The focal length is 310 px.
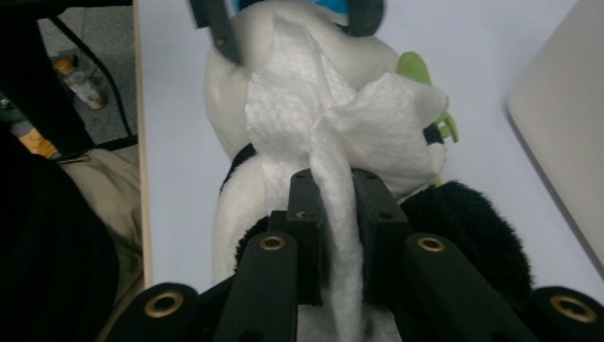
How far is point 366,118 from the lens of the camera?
0.302 feet

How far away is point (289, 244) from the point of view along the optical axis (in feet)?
0.224

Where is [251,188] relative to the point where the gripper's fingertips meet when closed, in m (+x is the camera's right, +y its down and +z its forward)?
(-0.028, -0.002, 0.005)

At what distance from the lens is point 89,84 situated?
110.2 centimetres

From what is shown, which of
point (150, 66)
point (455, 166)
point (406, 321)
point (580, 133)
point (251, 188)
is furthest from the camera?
point (150, 66)

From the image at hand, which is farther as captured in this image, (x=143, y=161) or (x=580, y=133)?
(x=143, y=161)

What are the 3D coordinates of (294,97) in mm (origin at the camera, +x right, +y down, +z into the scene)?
(-2, -25, 103)

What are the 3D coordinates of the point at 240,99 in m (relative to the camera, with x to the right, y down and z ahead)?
(-0.031, -0.037, 0.156)

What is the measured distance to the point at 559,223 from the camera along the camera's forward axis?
0.232m

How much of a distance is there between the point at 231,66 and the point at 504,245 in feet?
0.451

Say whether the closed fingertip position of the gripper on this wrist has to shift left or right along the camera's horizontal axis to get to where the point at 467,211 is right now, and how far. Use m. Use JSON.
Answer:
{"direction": "right", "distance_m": 0.038}

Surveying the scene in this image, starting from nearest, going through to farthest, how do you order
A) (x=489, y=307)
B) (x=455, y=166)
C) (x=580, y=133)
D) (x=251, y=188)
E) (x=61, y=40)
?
1. (x=489, y=307)
2. (x=251, y=188)
3. (x=580, y=133)
4. (x=455, y=166)
5. (x=61, y=40)

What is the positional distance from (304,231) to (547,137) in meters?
0.251

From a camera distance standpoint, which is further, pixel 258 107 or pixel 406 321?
pixel 258 107

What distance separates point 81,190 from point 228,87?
11.70 inches

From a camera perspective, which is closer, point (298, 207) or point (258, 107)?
point (298, 207)

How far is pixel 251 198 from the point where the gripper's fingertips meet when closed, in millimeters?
28

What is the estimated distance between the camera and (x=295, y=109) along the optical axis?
0.331 ft

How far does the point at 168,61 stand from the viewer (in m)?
0.321

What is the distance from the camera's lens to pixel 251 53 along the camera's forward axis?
0.151 m

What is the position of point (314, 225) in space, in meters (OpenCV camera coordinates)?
(0.003, 0.013, 0.074)

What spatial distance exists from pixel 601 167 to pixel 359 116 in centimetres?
20.6

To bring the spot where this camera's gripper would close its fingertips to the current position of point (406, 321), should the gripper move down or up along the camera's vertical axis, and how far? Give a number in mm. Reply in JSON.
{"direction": "down", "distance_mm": 26}

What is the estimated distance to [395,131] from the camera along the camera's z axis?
92mm

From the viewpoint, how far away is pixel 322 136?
0.096 metres

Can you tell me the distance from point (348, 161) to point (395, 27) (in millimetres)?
292

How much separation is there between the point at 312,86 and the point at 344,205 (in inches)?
1.81
